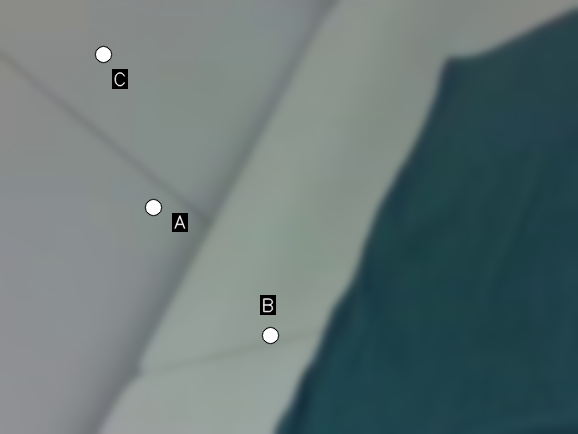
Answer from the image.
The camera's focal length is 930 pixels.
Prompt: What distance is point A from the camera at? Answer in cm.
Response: approx. 106.3 cm

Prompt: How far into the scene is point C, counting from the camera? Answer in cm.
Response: approx. 106.0 cm

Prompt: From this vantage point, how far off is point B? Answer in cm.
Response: approx. 77.6 cm

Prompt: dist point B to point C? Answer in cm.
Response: approx. 44.6 cm

